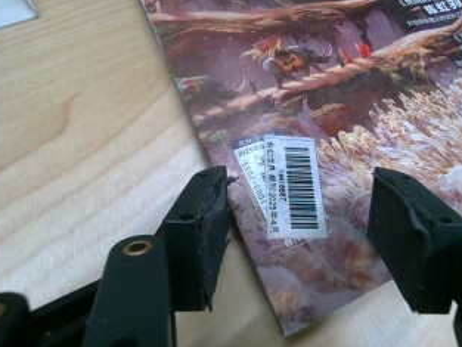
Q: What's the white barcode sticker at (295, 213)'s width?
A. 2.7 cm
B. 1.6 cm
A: B
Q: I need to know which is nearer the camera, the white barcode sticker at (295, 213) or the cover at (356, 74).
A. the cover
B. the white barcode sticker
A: B
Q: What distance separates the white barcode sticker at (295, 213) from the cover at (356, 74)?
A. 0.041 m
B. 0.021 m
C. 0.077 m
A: C
